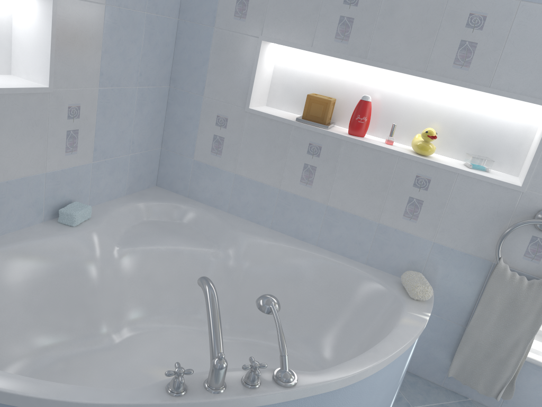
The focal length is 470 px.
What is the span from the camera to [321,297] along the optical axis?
2.20 metres

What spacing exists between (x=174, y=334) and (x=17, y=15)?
1.43m

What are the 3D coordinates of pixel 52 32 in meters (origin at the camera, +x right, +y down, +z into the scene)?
(-0.79, -0.62, 1.69)

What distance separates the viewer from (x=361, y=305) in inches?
83.6

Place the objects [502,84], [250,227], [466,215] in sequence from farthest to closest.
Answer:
1. [250,227]
2. [466,215]
3. [502,84]

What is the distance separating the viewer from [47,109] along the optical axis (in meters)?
1.79

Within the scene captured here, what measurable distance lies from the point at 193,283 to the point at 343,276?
71cm

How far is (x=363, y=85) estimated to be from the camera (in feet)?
7.30

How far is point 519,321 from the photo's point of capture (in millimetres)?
1929

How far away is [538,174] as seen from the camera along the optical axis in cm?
185

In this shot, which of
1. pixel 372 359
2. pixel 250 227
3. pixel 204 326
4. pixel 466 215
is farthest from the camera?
pixel 250 227

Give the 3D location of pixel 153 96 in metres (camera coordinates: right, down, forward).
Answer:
(-0.59, -0.53, 2.34)

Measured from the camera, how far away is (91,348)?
75.5 inches

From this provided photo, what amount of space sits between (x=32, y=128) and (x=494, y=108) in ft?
6.16

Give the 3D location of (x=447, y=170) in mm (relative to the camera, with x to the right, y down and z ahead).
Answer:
(744, -139, 1979)

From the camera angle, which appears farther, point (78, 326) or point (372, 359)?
point (78, 326)

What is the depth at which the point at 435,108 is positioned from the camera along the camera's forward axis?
6.95ft

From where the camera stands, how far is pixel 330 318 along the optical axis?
2177mm

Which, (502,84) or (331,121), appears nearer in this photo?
(502,84)

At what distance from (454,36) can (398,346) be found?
1212 millimetres

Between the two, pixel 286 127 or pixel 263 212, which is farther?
pixel 263 212

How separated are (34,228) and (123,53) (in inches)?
32.8

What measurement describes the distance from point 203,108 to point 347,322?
1.26m
